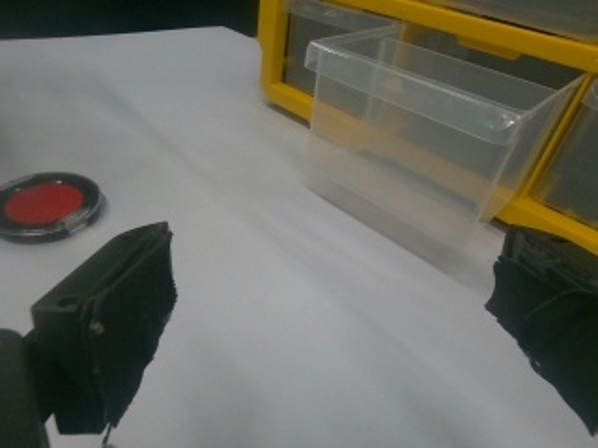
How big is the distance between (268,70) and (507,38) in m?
0.211

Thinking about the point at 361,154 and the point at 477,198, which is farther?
the point at 361,154

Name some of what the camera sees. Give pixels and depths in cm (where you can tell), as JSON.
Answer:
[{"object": "clear plastic drawer", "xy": [430, 120]}, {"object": "disc", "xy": [42, 204], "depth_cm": 23.0}]

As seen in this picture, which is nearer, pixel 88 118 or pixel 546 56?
pixel 546 56

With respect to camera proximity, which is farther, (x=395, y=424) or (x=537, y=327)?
(x=395, y=424)

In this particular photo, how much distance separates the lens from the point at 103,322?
6.7 cm

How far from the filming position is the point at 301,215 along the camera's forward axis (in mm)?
268

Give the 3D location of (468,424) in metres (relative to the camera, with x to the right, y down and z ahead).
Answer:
(0.070, 0.083, 0.167)

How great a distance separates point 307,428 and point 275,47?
322 mm

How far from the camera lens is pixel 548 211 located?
0.859ft

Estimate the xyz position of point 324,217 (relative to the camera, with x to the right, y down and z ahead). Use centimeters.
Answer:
(1.7, -0.4, 27.0)

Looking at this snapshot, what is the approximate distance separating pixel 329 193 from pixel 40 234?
0.568ft

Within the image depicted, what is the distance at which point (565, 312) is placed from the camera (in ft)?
0.238

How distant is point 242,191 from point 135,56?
0.990 feet

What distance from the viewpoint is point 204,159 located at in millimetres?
308

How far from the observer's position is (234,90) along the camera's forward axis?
426 millimetres

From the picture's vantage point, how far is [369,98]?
0.216m

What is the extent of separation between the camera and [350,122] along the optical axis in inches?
9.15
